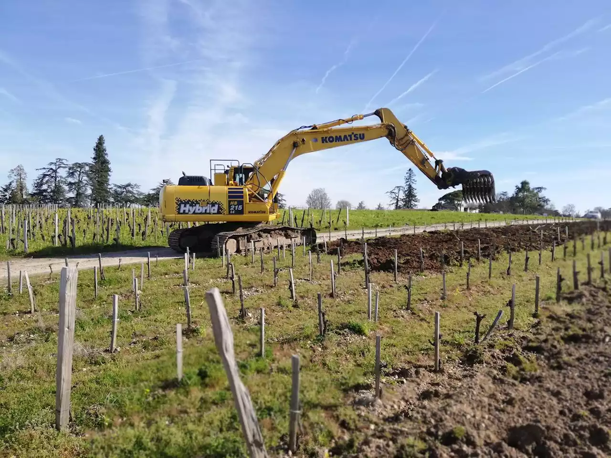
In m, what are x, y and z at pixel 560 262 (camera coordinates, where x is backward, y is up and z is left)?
(-2.54, -0.23, -1.71)

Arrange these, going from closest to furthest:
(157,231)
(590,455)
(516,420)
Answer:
(590,455)
(516,420)
(157,231)

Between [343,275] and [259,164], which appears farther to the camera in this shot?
[259,164]

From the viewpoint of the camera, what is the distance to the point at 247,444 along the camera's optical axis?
3633mm

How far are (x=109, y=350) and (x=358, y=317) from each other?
16.5ft

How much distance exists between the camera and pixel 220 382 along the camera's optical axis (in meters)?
5.21

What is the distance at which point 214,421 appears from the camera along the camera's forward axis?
457 cm

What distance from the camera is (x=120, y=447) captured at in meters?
4.27

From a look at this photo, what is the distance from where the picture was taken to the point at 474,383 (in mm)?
4688

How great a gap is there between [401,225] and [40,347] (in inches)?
1145

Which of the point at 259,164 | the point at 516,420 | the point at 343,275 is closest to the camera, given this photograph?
the point at 516,420

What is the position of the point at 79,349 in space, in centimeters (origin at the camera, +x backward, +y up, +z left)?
(-696, -222, 416)

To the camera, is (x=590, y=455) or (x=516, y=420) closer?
(x=590, y=455)

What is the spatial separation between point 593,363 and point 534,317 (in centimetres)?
110

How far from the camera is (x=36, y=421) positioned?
16.1 ft

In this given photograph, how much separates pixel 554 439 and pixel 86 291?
1211 cm

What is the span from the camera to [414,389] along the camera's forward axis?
5266mm

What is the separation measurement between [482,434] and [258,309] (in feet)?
20.1

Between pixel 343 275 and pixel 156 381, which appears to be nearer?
pixel 156 381

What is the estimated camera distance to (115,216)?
32.5 meters

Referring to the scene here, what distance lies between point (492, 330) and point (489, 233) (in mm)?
12238

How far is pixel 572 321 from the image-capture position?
8.07 feet

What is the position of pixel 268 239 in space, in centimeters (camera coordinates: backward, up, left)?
(-1795, -51, 175)
